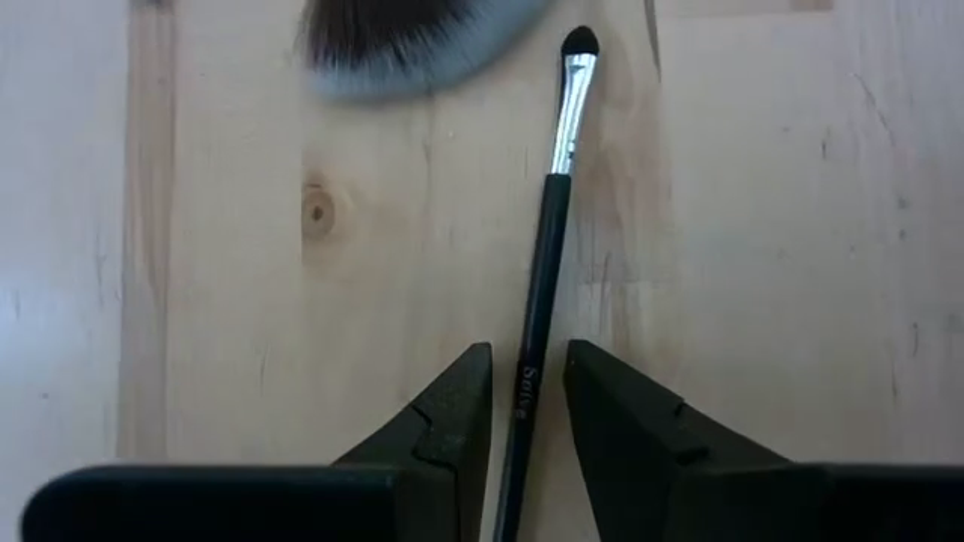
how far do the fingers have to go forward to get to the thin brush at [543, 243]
About 1 centimetre, forward only.
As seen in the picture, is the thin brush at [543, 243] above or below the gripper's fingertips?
The thin brush at [543, 243] appears above the gripper's fingertips in the picture.
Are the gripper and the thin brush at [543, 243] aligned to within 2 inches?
yep
